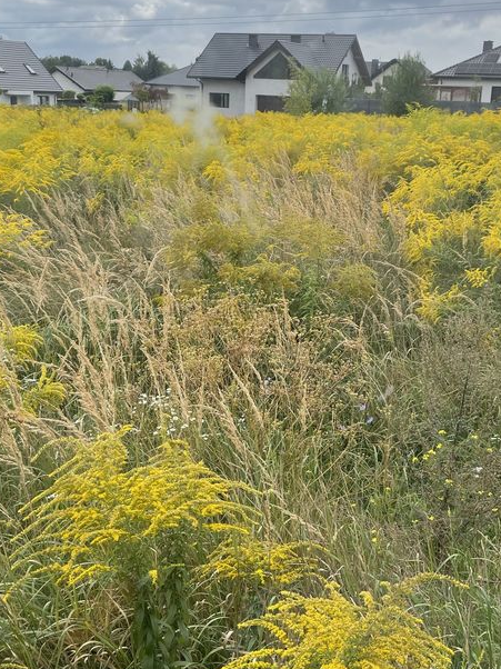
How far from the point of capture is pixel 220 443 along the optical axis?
3405mm

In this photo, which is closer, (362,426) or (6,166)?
(362,426)

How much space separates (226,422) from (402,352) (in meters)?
1.88

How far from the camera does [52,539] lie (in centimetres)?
257

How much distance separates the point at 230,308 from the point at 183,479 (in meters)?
2.31

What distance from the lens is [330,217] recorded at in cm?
646

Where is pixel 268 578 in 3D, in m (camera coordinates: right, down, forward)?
(0.05, 0.72, 2.19)

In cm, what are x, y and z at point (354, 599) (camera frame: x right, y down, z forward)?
(35, 88, 245)

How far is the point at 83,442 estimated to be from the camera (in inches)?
90.7

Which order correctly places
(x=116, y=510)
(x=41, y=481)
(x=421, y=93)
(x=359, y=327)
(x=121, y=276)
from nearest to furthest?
(x=116, y=510) < (x=41, y=481) < (x=359, y=327) < (x=121, y=276) < (x=421, y=93)

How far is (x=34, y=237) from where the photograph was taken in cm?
620

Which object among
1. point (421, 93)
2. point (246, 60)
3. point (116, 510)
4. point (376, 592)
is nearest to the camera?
point (116, 510)

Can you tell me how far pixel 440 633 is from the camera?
2199 mm

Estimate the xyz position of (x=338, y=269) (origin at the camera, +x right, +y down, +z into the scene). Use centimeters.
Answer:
(62, -46, 518)

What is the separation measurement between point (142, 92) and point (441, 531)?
42566 millimetres

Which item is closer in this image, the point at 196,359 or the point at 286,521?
the point at 286,521

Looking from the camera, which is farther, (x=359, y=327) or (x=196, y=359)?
(x=359, y=327)

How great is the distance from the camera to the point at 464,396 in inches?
152

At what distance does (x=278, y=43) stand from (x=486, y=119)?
3875cm

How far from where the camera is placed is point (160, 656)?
1.90 metres

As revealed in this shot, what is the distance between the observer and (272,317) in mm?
4118

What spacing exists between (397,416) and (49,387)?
174 centimetres

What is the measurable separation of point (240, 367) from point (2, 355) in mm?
1239
